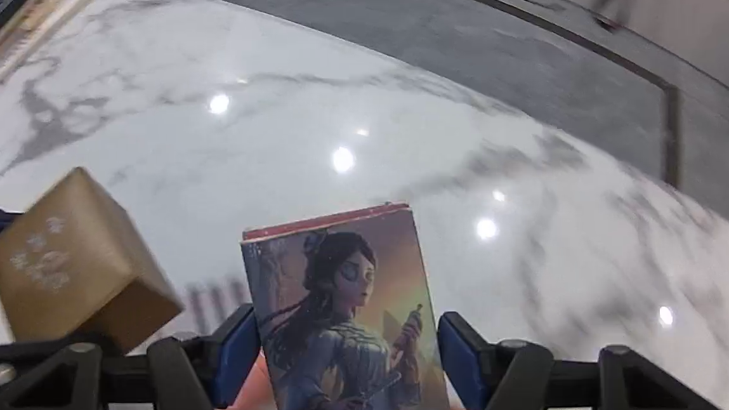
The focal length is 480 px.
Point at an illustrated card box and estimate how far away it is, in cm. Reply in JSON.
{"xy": [339, 292], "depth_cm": 12.8}
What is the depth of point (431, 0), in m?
1.293
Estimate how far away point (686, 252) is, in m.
0.400
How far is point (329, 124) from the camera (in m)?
0.459
